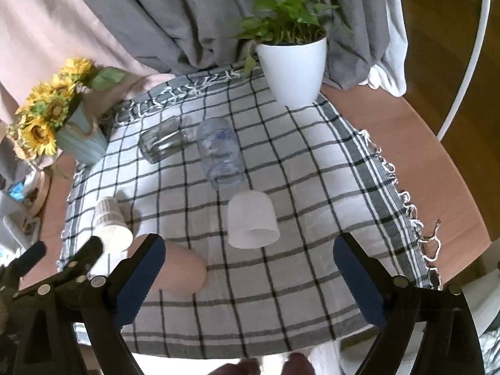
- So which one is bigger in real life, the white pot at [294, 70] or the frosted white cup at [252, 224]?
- the white pot
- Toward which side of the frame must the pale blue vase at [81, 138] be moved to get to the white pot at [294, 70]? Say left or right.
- right
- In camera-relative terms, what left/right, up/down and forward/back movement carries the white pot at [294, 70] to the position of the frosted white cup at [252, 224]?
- left by 3.1 in, down by 9.7 in and back by 3.9 in
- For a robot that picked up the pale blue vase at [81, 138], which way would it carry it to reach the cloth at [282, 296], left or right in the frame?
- right
